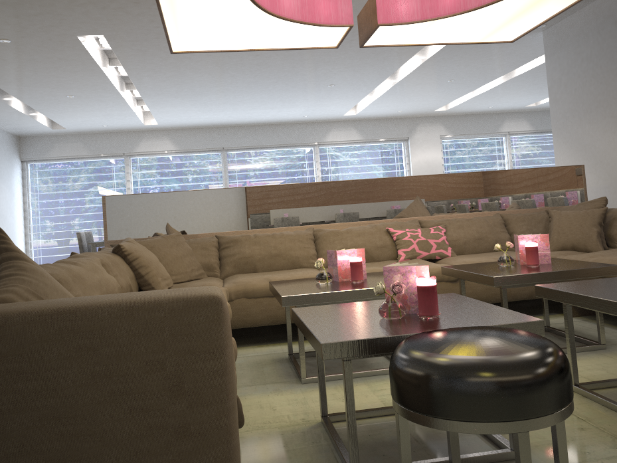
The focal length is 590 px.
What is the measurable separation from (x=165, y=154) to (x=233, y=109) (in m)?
2.11

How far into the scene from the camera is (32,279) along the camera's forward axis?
1.45 meters

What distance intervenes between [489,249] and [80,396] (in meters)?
3.58

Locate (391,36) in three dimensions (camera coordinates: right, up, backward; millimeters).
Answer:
(553, 1293, -3824)

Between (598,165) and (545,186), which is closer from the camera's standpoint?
(545,186)

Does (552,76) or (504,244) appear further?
(552,76)

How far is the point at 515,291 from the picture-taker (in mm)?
3770

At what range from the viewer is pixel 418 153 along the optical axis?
443 inches

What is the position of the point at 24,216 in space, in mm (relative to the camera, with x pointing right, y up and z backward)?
(-4990, 269, -10280)

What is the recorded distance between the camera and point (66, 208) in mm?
10453

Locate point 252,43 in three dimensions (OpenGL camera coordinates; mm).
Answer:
(-368, 1224, -3739)

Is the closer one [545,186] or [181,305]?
[181,305]

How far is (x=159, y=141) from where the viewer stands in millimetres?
10518

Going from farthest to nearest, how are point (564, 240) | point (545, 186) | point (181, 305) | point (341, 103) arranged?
point (341, 103) → point (545, 186) → point (564, 240) → point (181, 305)

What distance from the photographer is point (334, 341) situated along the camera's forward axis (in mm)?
1651

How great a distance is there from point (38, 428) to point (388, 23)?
10.1 feet

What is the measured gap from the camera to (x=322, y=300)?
2.67 metres

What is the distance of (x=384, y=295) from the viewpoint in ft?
8.90

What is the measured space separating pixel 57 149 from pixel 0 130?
110cm

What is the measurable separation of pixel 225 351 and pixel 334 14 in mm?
2787

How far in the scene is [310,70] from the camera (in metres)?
6.93

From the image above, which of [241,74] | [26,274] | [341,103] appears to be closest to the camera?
[26,274]

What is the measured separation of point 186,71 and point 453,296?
5141mm
